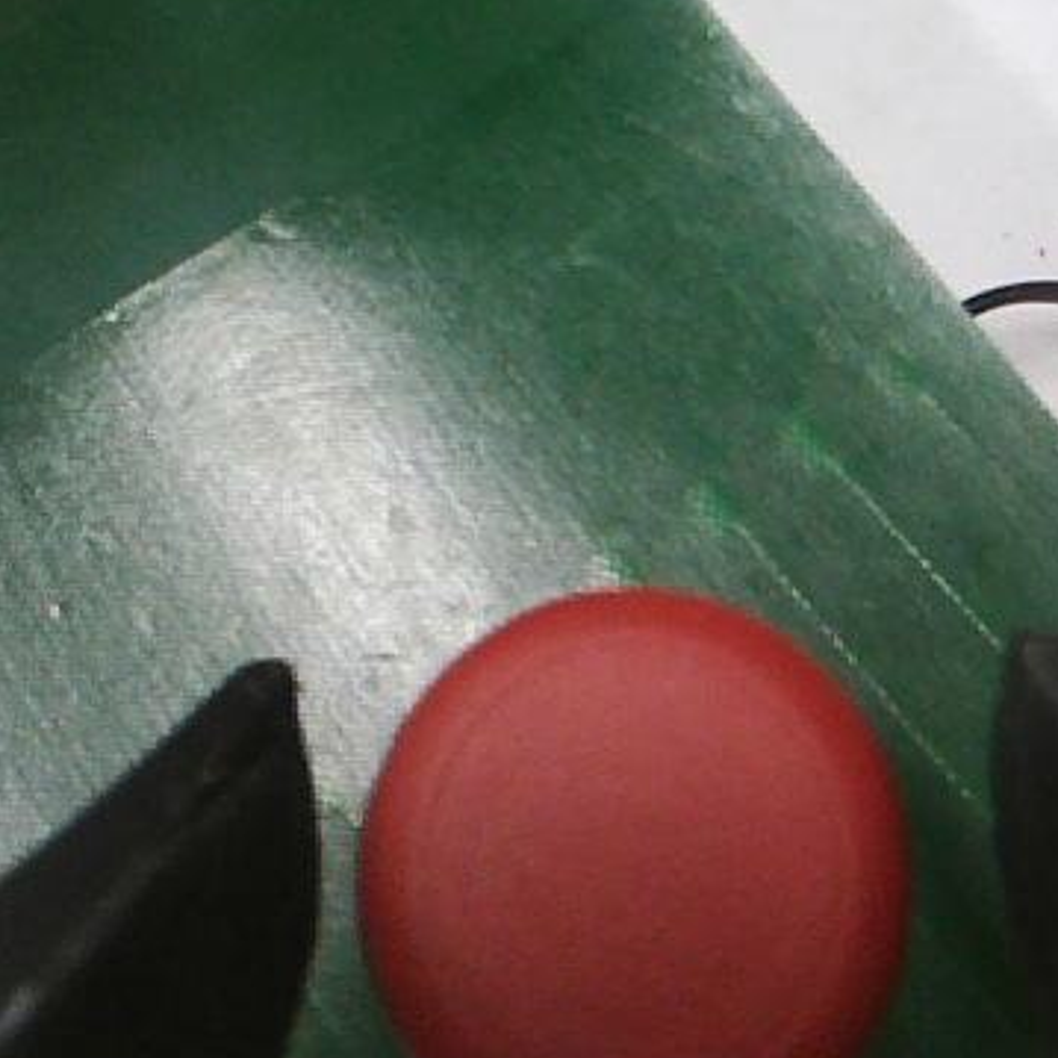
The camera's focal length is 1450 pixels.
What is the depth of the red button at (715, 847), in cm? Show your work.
Actual size: about 4.3 cm
Opposite edges: (363, 847), (906, 847)
Size in pixels = 906 - 363 = 543 px
Depth = focal length * actual size / size in pixels = 1450 * 4.3 / 543 = 11.5 cm
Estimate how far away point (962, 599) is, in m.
0.181
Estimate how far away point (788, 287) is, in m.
0.195
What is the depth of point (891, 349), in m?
0.193
